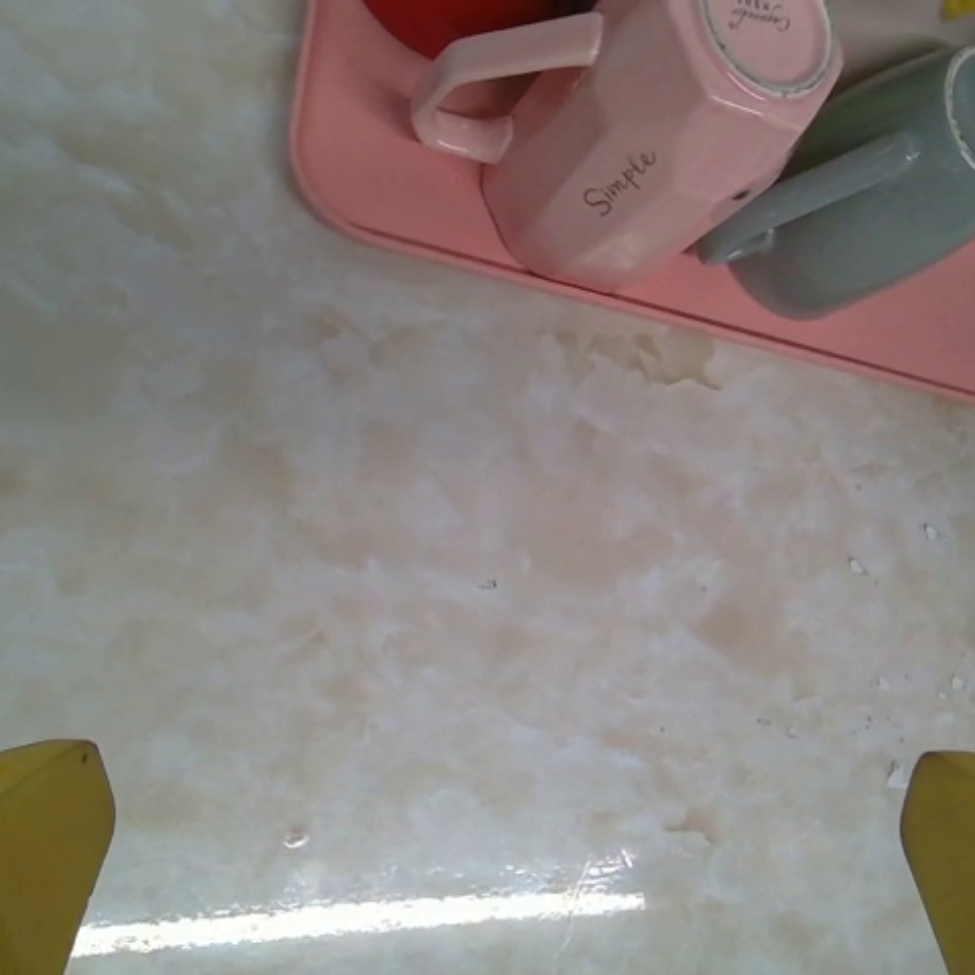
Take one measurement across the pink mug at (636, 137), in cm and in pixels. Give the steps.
Actual size ≈ 12.5 cm
Endpoints: (483, 180), (833, 82)
Size in pixels = √((833 − 483)² + (180 − 82)²) = 363 px
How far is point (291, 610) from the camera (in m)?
0.27
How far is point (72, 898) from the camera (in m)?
0.09
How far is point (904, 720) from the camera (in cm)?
36.5
